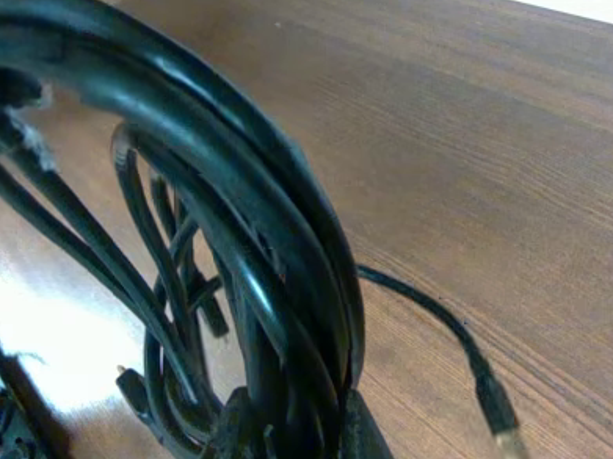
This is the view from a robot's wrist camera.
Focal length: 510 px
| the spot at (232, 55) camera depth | 30.0 in |
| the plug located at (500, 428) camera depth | 15.7 in |
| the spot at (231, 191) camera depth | 3.1 in |
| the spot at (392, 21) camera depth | 27.3 in |
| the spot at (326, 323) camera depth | 3.4 in |
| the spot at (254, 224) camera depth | 3.2 in |
